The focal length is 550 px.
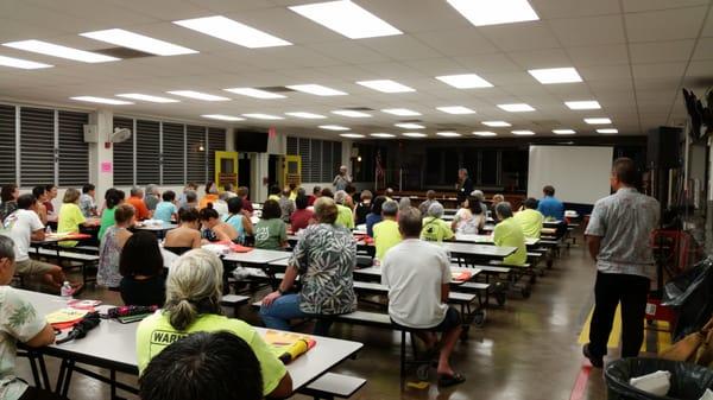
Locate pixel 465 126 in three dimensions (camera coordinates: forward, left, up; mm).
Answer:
(14125, -2802, 1899)

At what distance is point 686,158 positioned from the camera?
10.2m

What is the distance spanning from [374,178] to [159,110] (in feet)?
38.6

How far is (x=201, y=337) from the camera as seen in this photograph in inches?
39.4

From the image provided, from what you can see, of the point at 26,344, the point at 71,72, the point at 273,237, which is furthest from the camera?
the point at 71,72

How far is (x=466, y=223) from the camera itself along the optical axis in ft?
25.9

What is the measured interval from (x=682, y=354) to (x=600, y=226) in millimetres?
1037

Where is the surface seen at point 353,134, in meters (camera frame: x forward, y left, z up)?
(17.83, 0.10, 2.13)

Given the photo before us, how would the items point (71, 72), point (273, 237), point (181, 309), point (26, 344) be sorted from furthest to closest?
point (71, 72) > point (273, 237) > point (26, 344) > point (181, 309)

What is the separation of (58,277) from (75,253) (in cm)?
128

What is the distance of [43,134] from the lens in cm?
1031

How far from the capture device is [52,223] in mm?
8555

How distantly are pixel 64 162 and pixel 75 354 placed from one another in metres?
9.43

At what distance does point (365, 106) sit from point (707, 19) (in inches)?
248

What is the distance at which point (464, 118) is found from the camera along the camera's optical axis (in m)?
12.0

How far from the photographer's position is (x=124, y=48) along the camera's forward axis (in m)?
5.56

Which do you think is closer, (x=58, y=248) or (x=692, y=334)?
(x=692, y=334)

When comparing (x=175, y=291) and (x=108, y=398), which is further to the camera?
(x=108, y=398)

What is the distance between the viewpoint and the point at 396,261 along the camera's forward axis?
3666 mm

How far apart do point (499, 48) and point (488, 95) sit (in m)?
3.24

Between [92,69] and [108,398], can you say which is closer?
[108,398]

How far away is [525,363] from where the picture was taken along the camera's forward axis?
430 centimetres

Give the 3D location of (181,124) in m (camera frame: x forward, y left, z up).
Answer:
(13.22, 4.23, 1.83)
